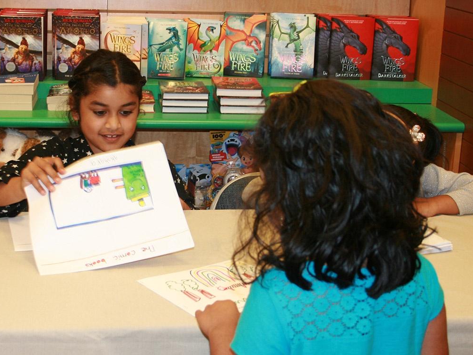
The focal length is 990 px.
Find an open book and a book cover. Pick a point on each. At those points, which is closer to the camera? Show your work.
Open book: pixel (109, 212), depth ≈ 201.2 cm
Book cover: pixel (73, 41), depth ≈ 279.9 cm
Compare the depths: 201.2 < 279.9
Closer: open book
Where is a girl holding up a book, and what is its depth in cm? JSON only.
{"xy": [96, 131], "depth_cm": 230.6}
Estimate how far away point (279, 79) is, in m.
2.897
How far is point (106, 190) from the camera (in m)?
2.011
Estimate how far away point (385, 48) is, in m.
2.899
